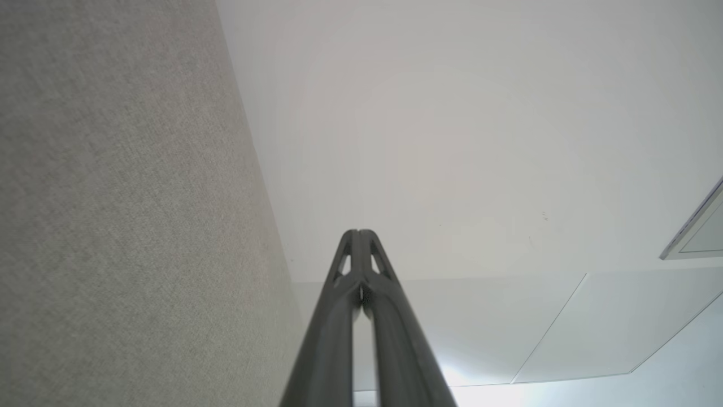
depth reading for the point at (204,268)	9.5 inches
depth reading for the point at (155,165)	7.5 inches
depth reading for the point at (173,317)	8.0 inches
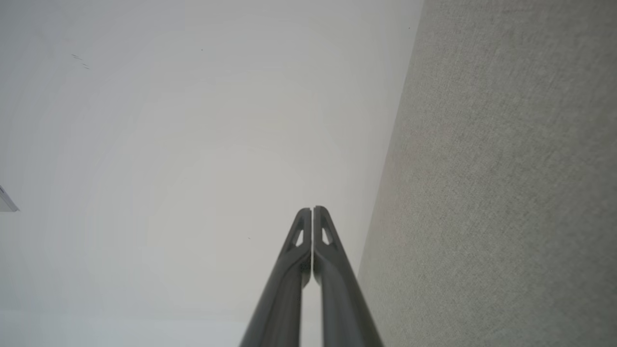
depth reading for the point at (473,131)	7.4 inches
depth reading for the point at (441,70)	9.5 inches
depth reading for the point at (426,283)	9.6 inches
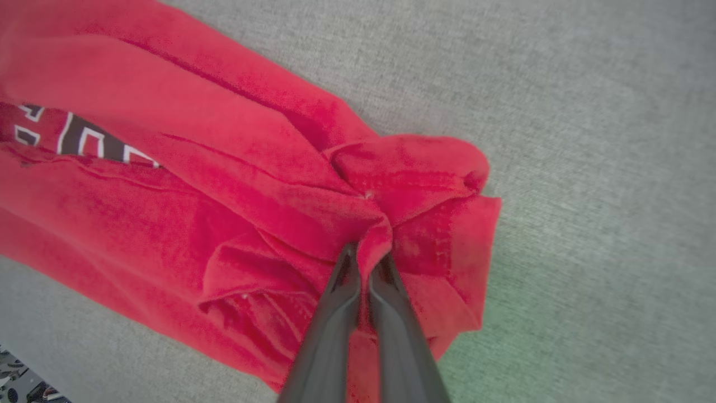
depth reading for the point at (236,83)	4.6 inches
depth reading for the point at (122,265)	4.5 inches
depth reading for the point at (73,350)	5.8 inches
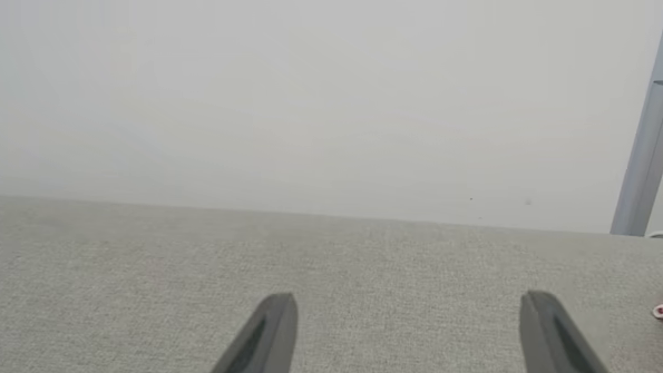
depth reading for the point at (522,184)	24.9 inches
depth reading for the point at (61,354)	11.7 inches
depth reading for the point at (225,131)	24.7 inches
